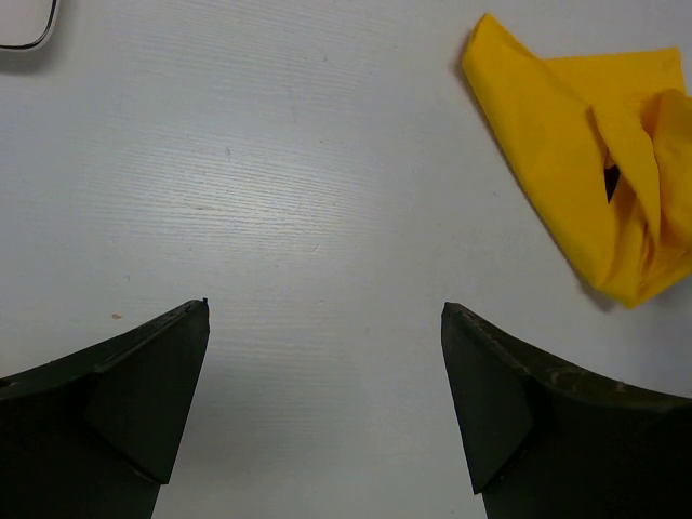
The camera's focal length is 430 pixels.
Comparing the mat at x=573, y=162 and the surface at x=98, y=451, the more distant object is the mat at x=573, y=162.
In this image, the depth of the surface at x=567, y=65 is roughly 18 in.
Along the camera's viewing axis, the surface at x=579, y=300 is 18 in out.
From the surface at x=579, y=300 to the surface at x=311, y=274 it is 12 in.
